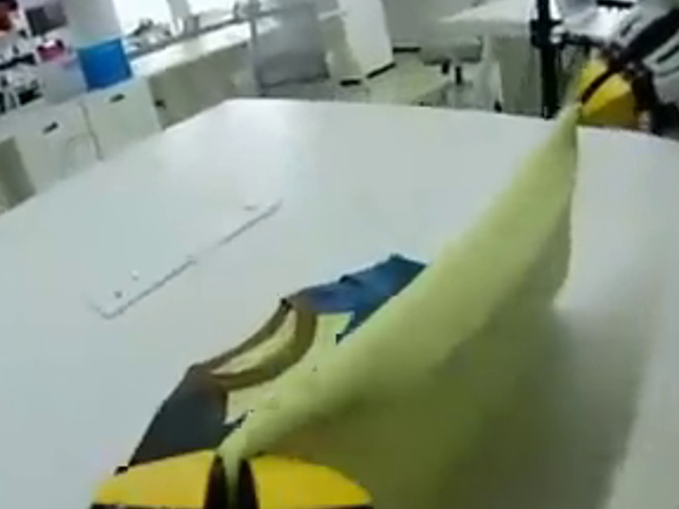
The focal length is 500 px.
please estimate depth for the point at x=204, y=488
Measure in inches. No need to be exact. I'd say 4 inches.
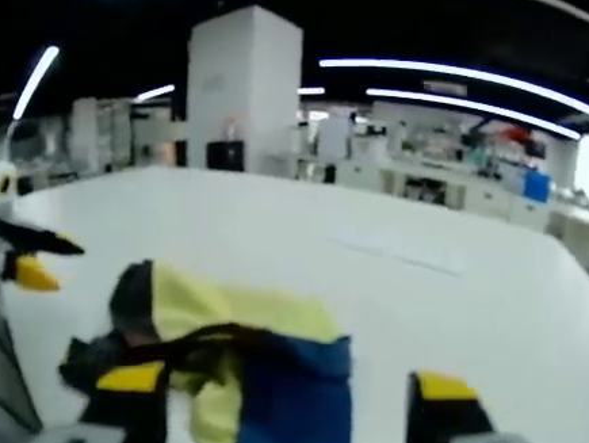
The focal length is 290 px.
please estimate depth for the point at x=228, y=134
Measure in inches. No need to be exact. I'd say 112 inches.
